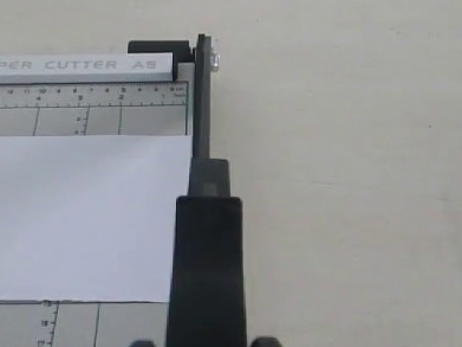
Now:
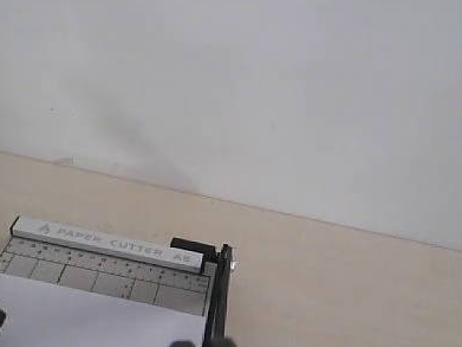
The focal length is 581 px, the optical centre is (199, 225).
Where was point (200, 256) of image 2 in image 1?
[168, 57]
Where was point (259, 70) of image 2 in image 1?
out of view
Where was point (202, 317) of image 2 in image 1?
[186, 137]
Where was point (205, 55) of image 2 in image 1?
out of view
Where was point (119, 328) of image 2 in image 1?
[79, 174]
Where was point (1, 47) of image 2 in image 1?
out of view
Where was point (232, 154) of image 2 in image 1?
out of view
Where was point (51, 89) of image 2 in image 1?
out of view
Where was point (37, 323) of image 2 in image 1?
out of view
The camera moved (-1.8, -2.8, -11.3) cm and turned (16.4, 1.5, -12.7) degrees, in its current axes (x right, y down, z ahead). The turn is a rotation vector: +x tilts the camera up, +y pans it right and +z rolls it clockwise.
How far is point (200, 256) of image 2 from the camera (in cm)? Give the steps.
Same point in image 1: (168, 57)
Lens distortion: small
With the camera's turn undone = (168, 57) rotated by (-16.4, -1.5, 12.7) degrees = (173, 222)
Disparity in y = 222 - 256 = -34 px
Pixels from centre = 222 - 225 = -3 px
Depth = (focal length * move down - pixels from centre * move ahead) / disparity = (581 * (-2.8) - (-3) * (-11.3)) / (-34) = (-1626.8 - 33.9) / (-34) = -1660.7 / (-34) = 48.8 cm
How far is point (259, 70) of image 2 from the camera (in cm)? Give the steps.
Same point in image 1: out of view, so can't triangulate
Depth by eye ~ 52.4 cm
